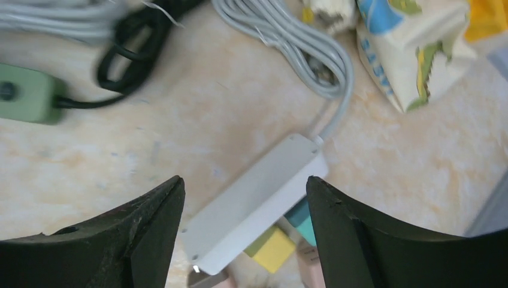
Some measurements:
The overall length of the white power strip at x=233, y=220 works out to 15.9 centimeters.
The true width of the white power strip at x=233, y=220 is 5.6 centimeters.
